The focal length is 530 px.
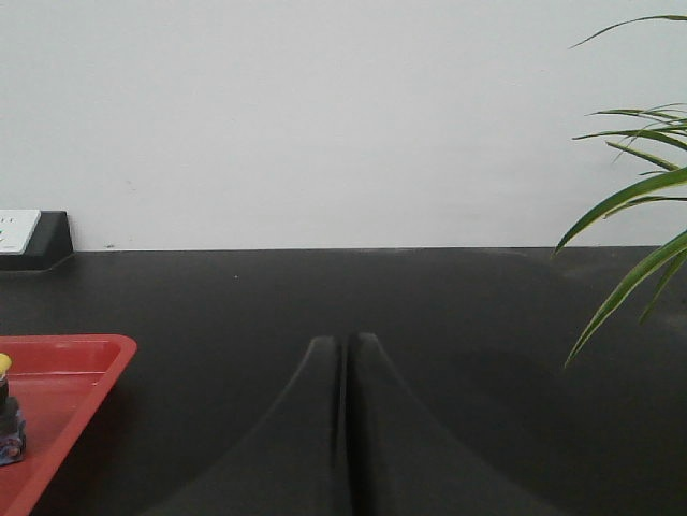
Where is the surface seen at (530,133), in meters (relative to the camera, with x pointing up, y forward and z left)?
(0.168, 0.835, -0.298)

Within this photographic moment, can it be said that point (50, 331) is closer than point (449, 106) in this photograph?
Yes

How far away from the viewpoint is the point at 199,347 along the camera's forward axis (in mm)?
557

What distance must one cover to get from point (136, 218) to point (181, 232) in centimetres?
7.3

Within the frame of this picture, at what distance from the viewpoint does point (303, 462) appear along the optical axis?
7.0 centimetres

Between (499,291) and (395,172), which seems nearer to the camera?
(499,291)

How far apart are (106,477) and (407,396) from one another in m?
0.36

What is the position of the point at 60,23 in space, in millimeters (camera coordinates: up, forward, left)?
(312, 765, 400)

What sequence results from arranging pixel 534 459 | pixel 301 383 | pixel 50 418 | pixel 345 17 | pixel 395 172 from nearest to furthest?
pixel 301 383
pixel 534 459
pixel 50 418
pixel 345 17
pixel 395 172

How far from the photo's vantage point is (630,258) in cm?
81.5

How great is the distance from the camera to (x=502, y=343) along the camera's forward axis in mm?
565

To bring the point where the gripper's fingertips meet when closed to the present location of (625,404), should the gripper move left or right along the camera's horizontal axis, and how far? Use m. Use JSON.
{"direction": "right", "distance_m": 0.244}

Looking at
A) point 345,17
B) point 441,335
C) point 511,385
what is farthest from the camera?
point 345,17

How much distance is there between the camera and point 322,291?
70.1cm

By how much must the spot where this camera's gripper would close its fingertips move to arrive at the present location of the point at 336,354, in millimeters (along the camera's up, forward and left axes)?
(8, -15, 1)

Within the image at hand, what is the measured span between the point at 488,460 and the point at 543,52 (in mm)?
631

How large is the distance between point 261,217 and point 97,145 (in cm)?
27.1

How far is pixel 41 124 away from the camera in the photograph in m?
0.81

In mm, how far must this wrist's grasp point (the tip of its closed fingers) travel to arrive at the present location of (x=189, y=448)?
329

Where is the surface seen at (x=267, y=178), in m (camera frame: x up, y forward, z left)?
(0.099, 0.844, 0.116)

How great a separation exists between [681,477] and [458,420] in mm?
157

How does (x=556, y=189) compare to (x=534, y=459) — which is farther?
(x=556, y=189)

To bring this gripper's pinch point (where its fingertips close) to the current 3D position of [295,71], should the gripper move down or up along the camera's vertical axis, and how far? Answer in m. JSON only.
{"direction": "up", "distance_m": 0.284}

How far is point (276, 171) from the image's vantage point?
84.1cm

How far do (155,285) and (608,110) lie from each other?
0.72m

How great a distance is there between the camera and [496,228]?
34.76 inches

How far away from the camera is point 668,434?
1.379 feet
